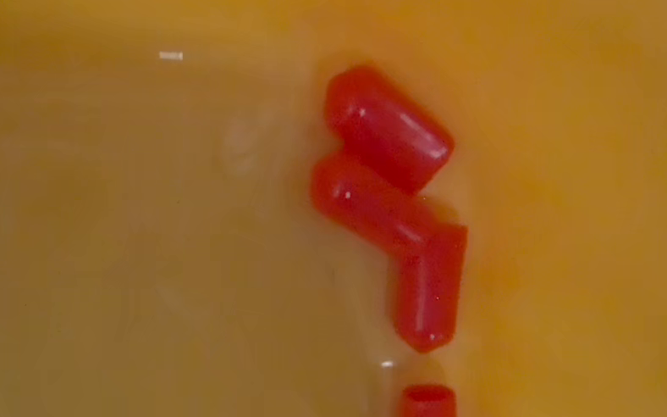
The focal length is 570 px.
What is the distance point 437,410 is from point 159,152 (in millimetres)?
70

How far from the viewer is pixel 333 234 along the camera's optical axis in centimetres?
10.8

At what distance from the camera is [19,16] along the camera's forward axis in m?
0.089

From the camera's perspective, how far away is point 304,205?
0.346 feet

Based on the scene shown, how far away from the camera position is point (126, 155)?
0.312 ft

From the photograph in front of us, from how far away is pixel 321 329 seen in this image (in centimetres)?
10.8

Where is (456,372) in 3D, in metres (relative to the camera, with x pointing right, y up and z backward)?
(0.026, -0.032, -0.116)

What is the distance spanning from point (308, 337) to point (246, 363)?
0.042ft

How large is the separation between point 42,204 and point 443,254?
0.232 ft

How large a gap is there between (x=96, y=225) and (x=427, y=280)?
0.197 feet

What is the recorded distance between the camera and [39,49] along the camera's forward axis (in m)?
0.090

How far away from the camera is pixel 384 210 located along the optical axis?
106 mm

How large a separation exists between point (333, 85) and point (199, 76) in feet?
0.077

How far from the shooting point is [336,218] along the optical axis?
4.14 inches

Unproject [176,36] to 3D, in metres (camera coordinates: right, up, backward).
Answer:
(-0.026, 0.025, -0.097)

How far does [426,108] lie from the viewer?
10.9cm

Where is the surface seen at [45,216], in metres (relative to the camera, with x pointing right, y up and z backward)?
(-0.047, -0.002, -0.091)

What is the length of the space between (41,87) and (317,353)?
64 millimetres
